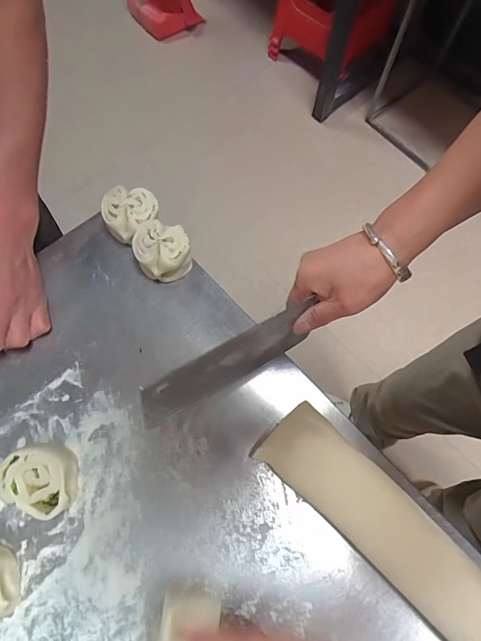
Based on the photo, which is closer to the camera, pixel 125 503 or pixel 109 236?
pixel 125 503

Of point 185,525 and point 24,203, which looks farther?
point 24,203

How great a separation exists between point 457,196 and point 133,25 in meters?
1.86

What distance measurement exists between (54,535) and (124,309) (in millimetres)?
234

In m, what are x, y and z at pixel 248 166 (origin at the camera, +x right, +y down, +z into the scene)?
(0.031, -0.562, 1.446)

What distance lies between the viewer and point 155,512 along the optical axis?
14.94 inches

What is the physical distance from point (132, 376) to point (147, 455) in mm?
83

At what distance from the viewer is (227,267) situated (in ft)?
4.11

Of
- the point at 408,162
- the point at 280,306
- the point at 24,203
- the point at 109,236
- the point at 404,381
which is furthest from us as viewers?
the point at 408,162

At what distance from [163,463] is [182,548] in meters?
0.08

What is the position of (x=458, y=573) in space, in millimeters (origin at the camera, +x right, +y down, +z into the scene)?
(183, 212, 332)

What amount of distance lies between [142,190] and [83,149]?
1146 mm

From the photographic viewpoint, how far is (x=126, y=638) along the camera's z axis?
1.133 feet

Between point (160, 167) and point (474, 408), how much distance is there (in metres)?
1.34

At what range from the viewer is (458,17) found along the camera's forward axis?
4.506 feet

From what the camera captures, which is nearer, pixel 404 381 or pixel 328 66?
pixel 404 381

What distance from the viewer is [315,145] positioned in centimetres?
145.7

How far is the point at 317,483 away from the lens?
0.36 metres

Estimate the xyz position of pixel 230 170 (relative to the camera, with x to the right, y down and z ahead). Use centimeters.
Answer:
(-3.8, -54.8, 145.3)

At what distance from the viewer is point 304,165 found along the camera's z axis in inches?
55.83

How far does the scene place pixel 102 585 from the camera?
0.36 m

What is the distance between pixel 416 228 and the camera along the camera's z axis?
31.1 cm

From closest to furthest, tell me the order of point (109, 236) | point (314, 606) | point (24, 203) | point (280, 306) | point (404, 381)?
point (314, 606), point (24, 203), point (109, 236), point (404, 381), point (280, 306)
